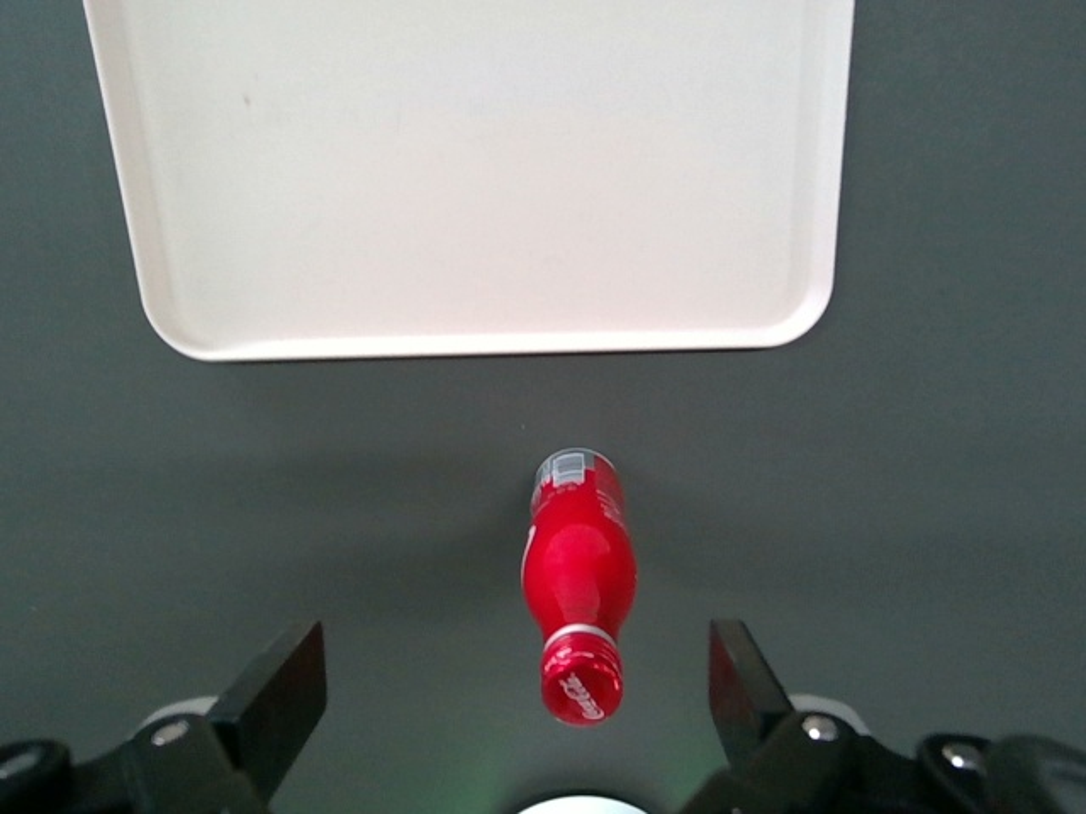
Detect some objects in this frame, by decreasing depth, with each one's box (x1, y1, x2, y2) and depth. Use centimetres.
white tray: [85, 0, 854, 360], 35.4 cm
red bottle: [521, 449, 636, 726], 27.4 cm

